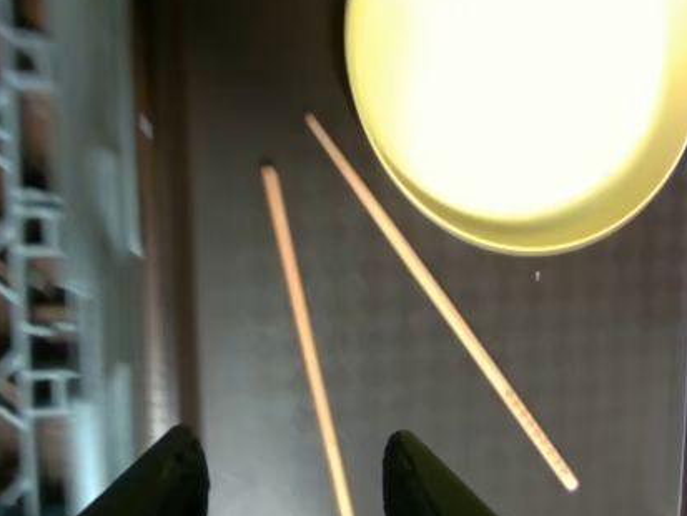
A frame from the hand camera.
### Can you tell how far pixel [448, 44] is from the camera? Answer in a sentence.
Measured from the camera, pixel [448, 44] is 10.1in away.

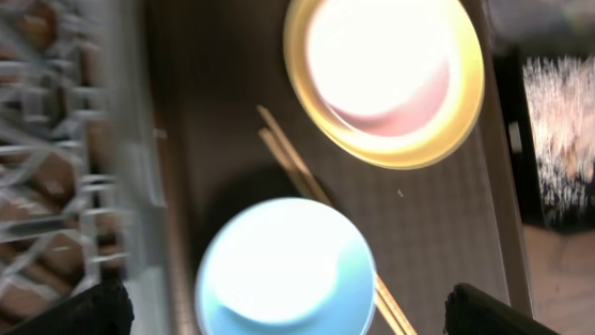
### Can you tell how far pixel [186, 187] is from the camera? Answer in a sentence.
Measured from the camera, pixel [186, 187] is 9.9in away.

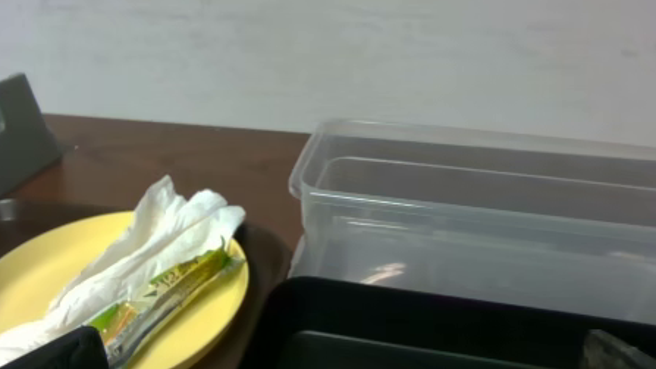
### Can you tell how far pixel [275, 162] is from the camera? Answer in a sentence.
Measured from the camera, pixel [275, 162] is 21.8in away.

